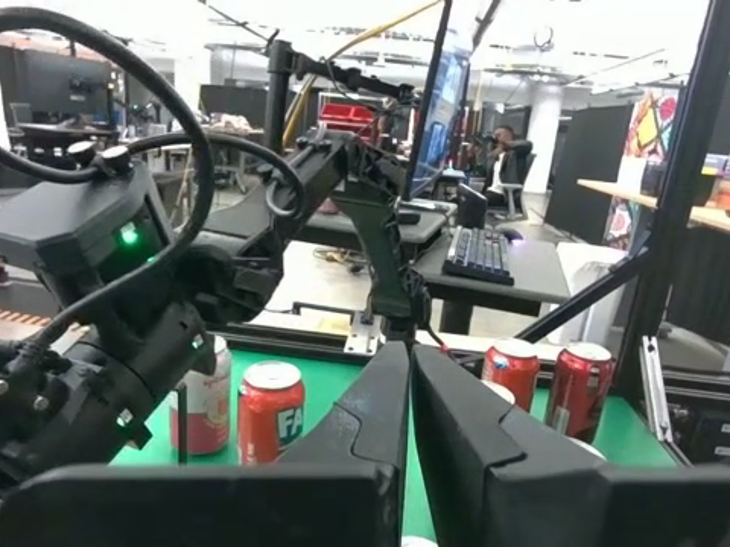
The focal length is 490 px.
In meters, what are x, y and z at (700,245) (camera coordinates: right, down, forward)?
(2.240, -0.188, 3.271)

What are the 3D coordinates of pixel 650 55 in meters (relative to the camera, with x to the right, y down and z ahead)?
(2.693, -2.061, 4.636)

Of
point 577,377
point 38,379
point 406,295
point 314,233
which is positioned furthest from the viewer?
point 314,233

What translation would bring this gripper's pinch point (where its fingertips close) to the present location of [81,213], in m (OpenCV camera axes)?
(-0.138, -0.047, 0.113)

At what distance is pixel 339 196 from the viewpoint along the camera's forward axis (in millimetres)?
540

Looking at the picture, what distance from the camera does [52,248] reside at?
0.213 meters

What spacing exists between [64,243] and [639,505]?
0.771 feet

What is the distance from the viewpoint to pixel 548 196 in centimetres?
530.3

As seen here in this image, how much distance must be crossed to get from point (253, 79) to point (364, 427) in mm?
5587

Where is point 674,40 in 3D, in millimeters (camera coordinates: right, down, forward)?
(2872, -2166, 4554)

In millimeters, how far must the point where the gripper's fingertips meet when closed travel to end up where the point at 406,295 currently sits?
605

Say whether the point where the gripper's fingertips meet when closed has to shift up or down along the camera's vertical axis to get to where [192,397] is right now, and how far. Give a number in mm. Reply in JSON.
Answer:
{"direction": "down", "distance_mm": 108}

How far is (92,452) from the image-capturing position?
0.759 ft

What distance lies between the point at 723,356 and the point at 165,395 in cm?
372.1

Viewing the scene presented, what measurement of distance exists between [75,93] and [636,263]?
166.01 inches

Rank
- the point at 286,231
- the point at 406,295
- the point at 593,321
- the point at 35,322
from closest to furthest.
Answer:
the point at 286,231 → the point at 406,295 → the point at 593,321 → the point at 35,322

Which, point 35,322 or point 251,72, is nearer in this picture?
point 35,322

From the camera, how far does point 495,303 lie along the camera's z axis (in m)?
1.051

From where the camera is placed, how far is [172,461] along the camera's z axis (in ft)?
1.709

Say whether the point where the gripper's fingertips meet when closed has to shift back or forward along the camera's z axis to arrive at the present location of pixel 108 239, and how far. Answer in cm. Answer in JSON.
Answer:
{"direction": "forward", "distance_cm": 11.9}

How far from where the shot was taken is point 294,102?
48.30 inches

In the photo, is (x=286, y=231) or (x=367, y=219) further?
(x=367, y=219)

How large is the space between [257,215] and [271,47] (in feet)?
3.075

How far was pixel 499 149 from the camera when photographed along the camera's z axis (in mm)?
4587

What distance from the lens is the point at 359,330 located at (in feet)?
2.816

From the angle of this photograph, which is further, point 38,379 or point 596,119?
point 596,119

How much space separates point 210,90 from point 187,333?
542.7 cm
